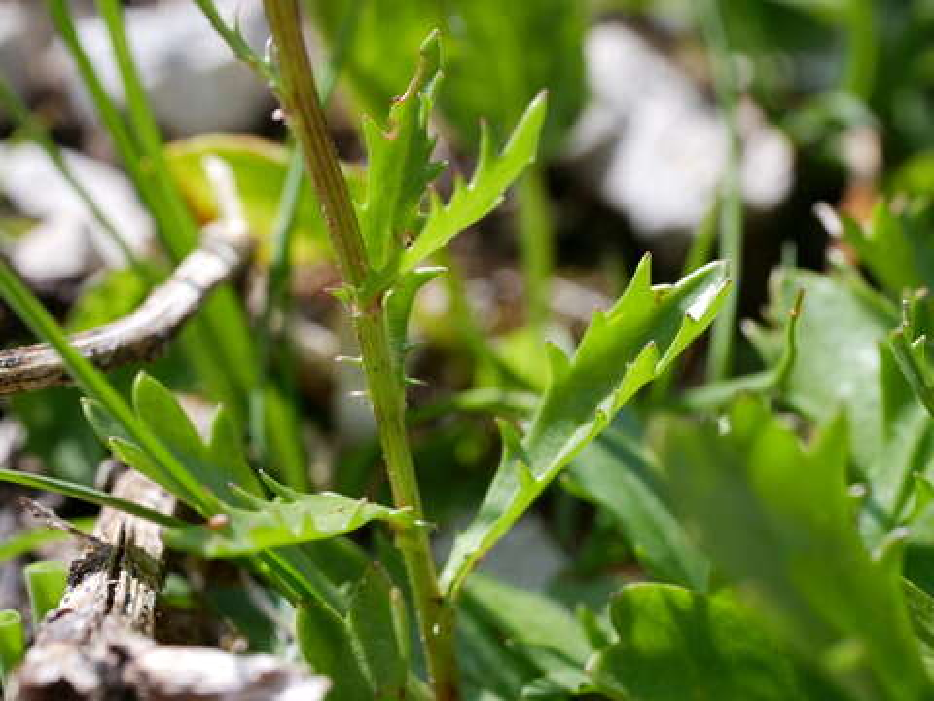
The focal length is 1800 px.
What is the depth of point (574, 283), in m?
0.227
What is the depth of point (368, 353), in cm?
13.3
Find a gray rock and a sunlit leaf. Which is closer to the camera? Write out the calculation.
Gray rock: pixel (666, 139), depth ≈ 23.7 cm
Sunlit leaf: pixel (281, 522), depth ≈ 12.4 cm
Compare the depths: 12.4 < 23.7
Closer: sunlit leaf
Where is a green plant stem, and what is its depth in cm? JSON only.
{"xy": [536, 246], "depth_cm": 20.1}
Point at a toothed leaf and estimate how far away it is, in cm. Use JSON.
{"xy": [590, 396], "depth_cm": 13.9}
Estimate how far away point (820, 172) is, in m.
0.226
